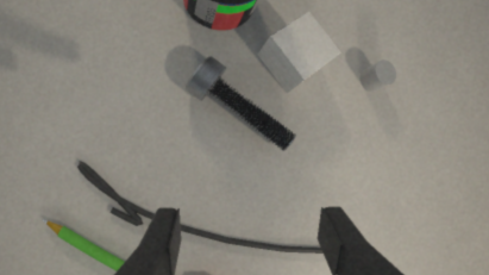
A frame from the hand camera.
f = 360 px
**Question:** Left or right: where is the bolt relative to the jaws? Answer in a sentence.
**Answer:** It's right for the bolt.

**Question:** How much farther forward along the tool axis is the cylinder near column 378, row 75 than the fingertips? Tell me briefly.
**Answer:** Approx. 21.4 centimeters.

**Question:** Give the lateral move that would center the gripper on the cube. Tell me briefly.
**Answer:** For the cube: 5.4 centimeters right.

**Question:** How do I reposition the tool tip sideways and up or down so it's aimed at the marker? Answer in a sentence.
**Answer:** Adjust 11.3 centimeters left and 11.4 centimeters down.

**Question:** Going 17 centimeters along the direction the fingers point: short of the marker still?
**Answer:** no

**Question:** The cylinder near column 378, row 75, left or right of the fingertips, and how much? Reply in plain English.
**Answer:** 14.3 centimeters right to line up with the cylinder near column 378, row 75.

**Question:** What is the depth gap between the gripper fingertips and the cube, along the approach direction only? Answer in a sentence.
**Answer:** It's 19.0 centimeters.

